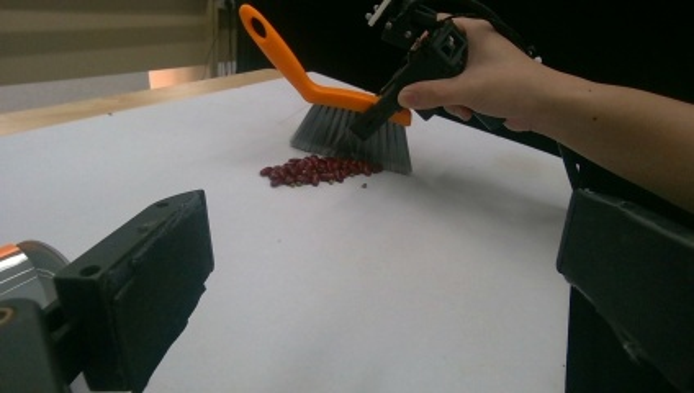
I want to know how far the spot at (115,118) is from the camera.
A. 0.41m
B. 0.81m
A
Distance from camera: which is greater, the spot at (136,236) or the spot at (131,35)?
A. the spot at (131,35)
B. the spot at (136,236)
A
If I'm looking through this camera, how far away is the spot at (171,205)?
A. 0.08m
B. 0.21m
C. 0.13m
A
